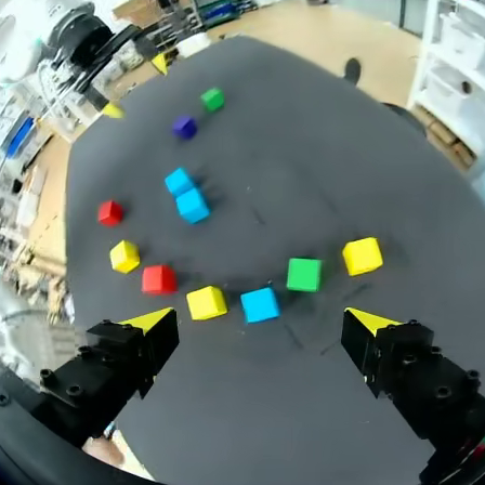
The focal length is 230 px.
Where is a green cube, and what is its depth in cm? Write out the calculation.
Location: (302, 271)
Edges: (288, 273), (320, 276)
Size in the image = √((320 - 288)² + (276 - 273)²) = 32 px
Real size ≈ 3.2 cm
Distance from the camera = focal length · real size / size in the image = 230 · 3.2 / 32 = 23.0 cm
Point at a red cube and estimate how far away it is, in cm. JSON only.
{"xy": [158, 277], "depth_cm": 25.1}
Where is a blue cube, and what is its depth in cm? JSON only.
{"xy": [259, 303], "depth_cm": 22.1}
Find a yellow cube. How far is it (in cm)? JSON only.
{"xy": [363, 258], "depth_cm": 21.7}
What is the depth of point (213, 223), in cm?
29.7
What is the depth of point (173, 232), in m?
0.304
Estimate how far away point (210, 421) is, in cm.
20.4
